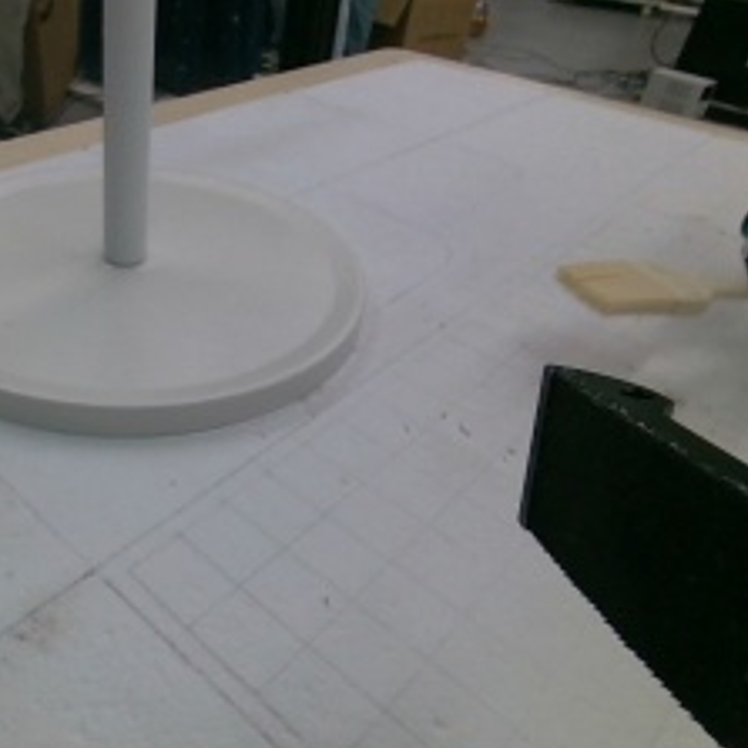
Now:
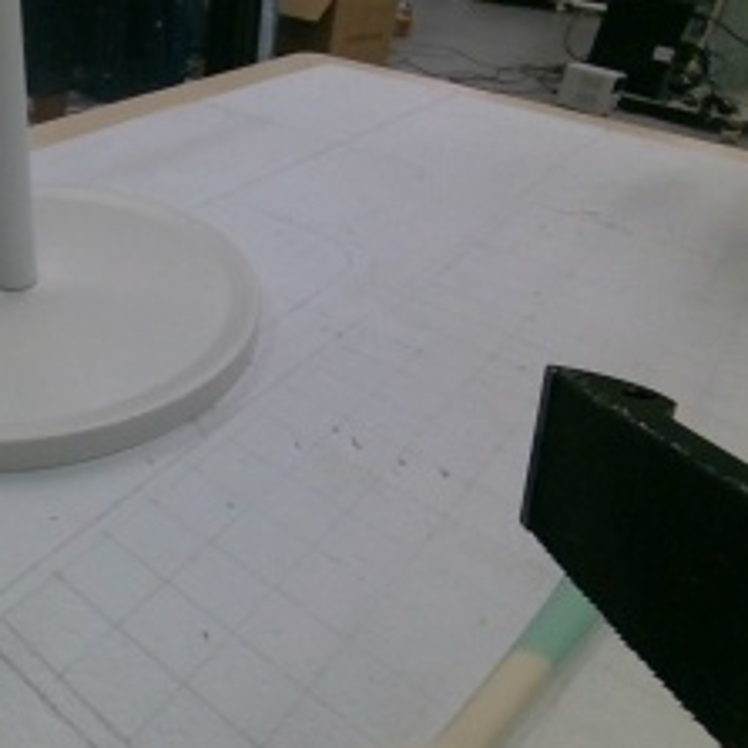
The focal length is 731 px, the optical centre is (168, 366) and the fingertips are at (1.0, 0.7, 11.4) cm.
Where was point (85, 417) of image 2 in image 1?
[201, 389]
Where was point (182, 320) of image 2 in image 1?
[289, 303]
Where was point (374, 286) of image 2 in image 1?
[474, 280]
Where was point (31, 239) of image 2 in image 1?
[144, 218]
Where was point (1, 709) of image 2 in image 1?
[134, 654]
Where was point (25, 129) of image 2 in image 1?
[149, 108]
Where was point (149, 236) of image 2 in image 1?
[252, 221]
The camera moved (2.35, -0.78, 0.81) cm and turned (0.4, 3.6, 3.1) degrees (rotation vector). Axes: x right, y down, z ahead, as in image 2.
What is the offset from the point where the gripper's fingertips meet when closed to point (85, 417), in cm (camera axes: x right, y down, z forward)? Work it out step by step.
In image 1: (201, 389)
Lens distortion: small
Without the rotation = (201, 389) rotated by (-0.4, -3.6, -3.1) degrees = (156, 394)
Shift in x = 156 - 85 = 71 px
Pixels from centre = 156 - 168 = -12 px
Depth = (focal length * move right - pixels from centre * move ahead) / shift = (731 * 2.35 - (-12) * 0.81) / 71 = (1717.85 - (-9.72)) / 71 = 1727.57 / 71 = 24.3 cm
Right of the camera = (x - centre x) * depth / focal length = (85 - 168) * 24.3 / 731 = -2.8 cm
Down from the camera = (y - centre y) * depth / focal length = (417 - 366) * 24.3 / 731 = 1.7 cm
From the fingertips = (right, down, depth) - fingertips = (-2.8, 1.7, 24.3) - (1.0, 0.7, 11.4) = (-3.8, 1.0, 12.9) cm
Would the fingertips close on that exact spot? no
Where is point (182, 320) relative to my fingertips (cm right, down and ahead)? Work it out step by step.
In image 1: (289, 303)
Lens distortion: small
Without the rotation = (289, 303) rotated by (-0.4, -3.6, -3.1) degrees = (239, 303)
Shift in x = 239 - 182 = 57 px
Pixels from centre = 239 - 168 = 71 px
Depth = (focal length * move right - pixels from centre * move ahead) / shift = (731 * 2.35 - 71 * 0.81) / 57 = (1717.85 - 57.51) / 57 = 1660.34 / 57 = 29.1 cm
Right of the camera = (x - centre x) * depth / focal length = (182 - 168) * 29.1 / 731 = 0.6 cm
Down from the camera = (y - centre y) * depth / focal length = (320 - 366) * 29.1 / 731 = -1.8 cm
From the fingertips = (right, down, depth) - fingertips = (0.6, -1.8, 29.1) - (1.0, 0.7, 11.4) = (-0.4, -2.5, 17.7) cm
Would the fingertips close on that exact spot? no
